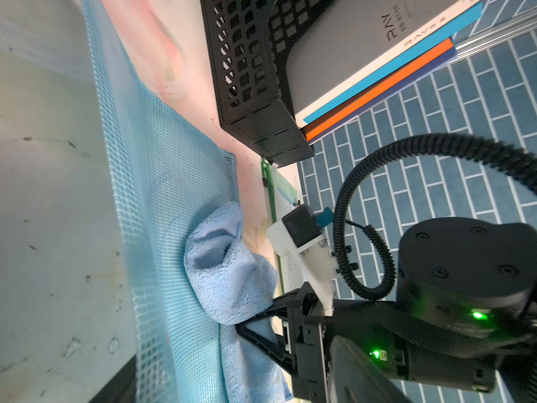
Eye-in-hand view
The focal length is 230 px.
<question>What's the distance to the fluffy blue cloth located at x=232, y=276 from the camera position? In cm, please.</question>
<answer>20.3 centimetres</answer>
<question>Would the tool's pointing direction hit within 3 centimetres of the fluffy blue cloth? Write 1 for yes and 0 for no.</question>
<answer>0</answer>
